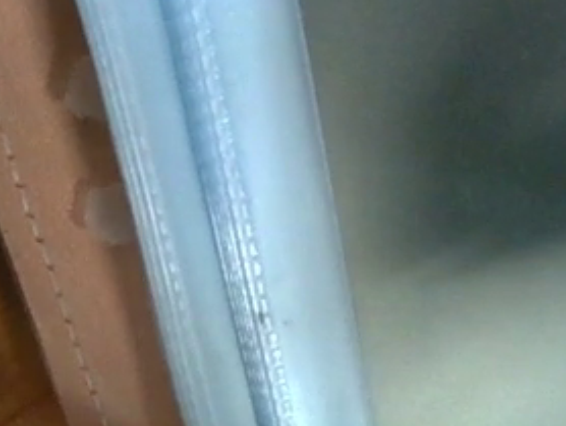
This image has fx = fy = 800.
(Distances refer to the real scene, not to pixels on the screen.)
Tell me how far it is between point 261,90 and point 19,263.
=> 30 mm
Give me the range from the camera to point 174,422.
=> 89 mm
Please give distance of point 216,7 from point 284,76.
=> 9 mm
